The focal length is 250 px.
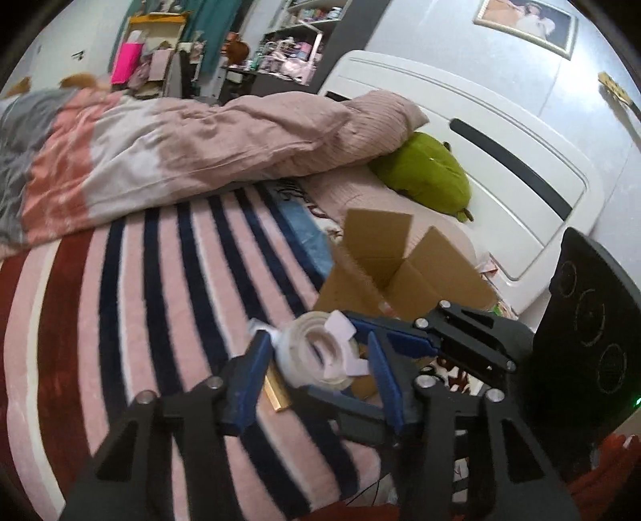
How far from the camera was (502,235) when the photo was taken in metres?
0.609

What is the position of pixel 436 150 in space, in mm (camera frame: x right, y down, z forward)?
(362, -371, 628)

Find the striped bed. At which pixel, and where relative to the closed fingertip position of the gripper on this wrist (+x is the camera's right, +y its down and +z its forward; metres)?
(160, 304), offset (-0.211, 0.009, 0.146)

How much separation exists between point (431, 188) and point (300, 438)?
0.679 m

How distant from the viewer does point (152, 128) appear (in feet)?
1.117

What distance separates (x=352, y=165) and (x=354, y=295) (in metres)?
0.535

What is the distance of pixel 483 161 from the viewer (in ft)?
2.062

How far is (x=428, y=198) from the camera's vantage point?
0.653 m

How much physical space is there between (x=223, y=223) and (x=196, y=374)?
0.299 metres

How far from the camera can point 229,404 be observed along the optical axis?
7.1 cm

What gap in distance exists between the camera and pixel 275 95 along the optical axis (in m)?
0.497

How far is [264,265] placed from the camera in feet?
1.342

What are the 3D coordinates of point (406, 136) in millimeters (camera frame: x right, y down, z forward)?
(261, -403, 619)

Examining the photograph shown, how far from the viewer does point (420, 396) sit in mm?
72

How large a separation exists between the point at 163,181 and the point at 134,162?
0.074m

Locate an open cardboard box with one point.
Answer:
(396, 264)

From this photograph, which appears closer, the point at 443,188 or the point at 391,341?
the point at 391,341

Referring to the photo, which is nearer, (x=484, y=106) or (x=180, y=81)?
(x=484, y=106)

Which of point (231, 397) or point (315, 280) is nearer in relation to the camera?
point (231, 397)
